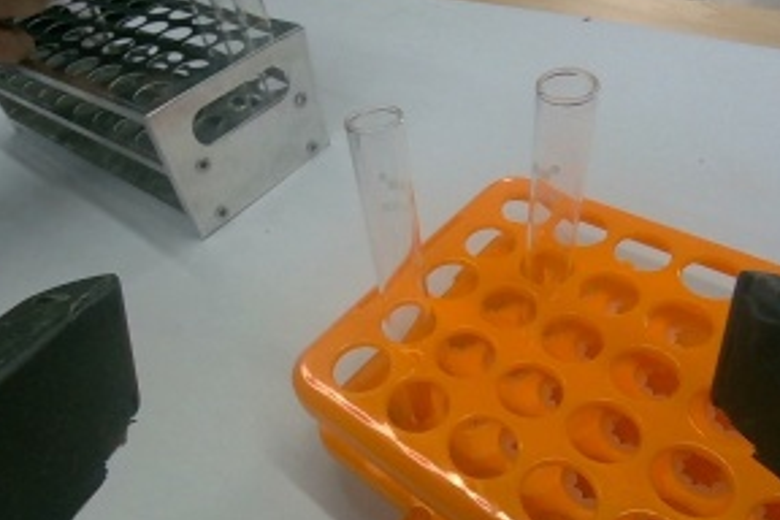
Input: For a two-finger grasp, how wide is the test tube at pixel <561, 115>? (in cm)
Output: 1.4 cm
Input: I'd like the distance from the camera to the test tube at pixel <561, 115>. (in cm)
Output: 14.3 cm
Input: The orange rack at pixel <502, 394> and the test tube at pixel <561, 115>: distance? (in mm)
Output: 76 mm
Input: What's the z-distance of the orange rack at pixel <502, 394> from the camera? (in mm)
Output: 166 mm
